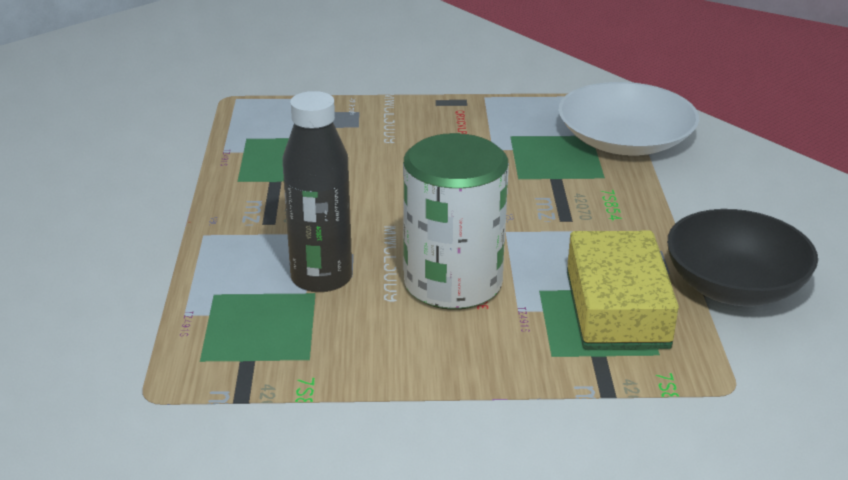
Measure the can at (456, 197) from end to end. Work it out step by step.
Actual size ≈ 12.7 cm
Endpoints: (456, 133), (456, 309)
Apparent size = 309 - 133 = 176 px
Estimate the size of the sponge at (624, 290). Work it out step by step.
Actual size ≈ 7.6 cm
Endpoints: (570, 290), (672, 290)
Apparent size = 672 - 570 = 102 px
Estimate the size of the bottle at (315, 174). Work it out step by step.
Actual size ≈ 15.0 cm
Endpoints: (310, 91), (323, 291)
Apparent size = sqrt((323 - 310)^2 + (291 - 91)^2) = 200 px
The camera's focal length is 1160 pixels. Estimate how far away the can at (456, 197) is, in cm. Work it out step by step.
Distance = focal length * actual size / apparent size = 1160 * 12.7 / 176 = 83.7 cm
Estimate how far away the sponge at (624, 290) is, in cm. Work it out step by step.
Distance = focal length * actual size / apparent size = 1160 * 7.6 / 102 = 86.4 cm
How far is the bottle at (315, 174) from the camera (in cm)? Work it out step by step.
Distance = focal length * actual size / apparent size = 1160 * 15.0 / 200 = 87.0 cm
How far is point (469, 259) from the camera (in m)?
0.819
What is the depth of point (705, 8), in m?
3.497
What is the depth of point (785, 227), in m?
0.883
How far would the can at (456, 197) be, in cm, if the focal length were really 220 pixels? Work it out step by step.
Distance = focal length * actual size / apparent size = 220 * 12.7 / 176 = 15.9 cm
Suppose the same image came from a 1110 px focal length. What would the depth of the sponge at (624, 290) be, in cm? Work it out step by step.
Distance = focal length * actual size / apparent size = 1110 * 7.6 / 102 = 82.7 cm
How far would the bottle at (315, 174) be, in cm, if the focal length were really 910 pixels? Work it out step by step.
Distance = focal length * actual size / apparent size = 910 * 15.0 / 200 = 68.2 cm
